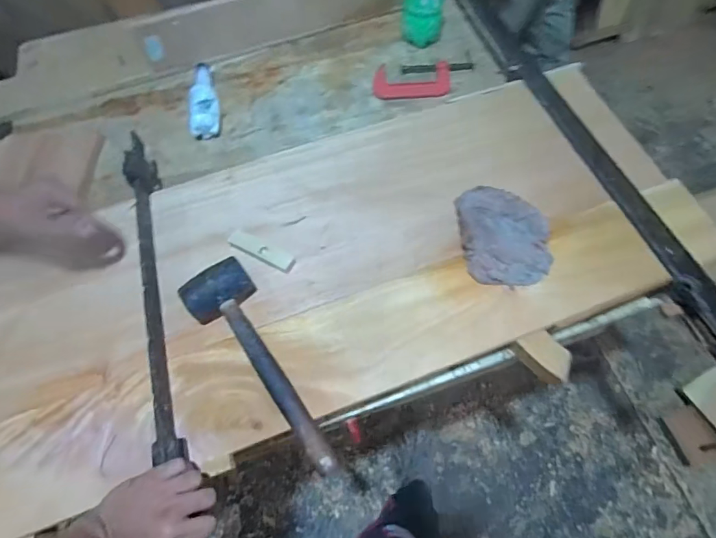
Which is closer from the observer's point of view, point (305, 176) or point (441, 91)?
point (305, 176)

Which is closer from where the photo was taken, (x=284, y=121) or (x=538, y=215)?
(x=538, y=215)

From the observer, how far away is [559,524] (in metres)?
1.221

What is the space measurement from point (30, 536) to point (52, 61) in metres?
0.893

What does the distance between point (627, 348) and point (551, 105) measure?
0.986m

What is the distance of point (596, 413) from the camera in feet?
4.372

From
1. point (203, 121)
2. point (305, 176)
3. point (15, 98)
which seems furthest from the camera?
point (15, 98)

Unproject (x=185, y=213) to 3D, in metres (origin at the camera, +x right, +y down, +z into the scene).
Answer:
(-0.293, -0.096, 0.764)

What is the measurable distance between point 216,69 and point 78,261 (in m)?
0.511

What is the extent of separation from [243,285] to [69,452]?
1.018ft

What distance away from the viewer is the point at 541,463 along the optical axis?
50.91 inches

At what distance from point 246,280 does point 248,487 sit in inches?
35.68

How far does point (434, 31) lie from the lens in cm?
93.3

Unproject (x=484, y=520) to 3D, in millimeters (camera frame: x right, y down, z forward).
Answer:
(362, 714, 1246)

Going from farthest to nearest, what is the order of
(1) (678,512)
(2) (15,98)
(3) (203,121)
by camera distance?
(1) (678,512) → (2) (15,98) → (3) (203,121)

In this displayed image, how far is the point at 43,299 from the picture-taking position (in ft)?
2.294

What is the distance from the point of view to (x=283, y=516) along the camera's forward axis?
129.4 cm

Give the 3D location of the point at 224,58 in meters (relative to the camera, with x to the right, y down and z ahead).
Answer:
(-0.296, -0.473, 0.980)

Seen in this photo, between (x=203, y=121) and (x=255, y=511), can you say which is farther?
(x=255, y=511)

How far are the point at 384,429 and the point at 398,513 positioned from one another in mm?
227

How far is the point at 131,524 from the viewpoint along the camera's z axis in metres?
0.497

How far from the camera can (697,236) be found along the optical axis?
698 mm

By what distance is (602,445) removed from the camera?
1.301 m
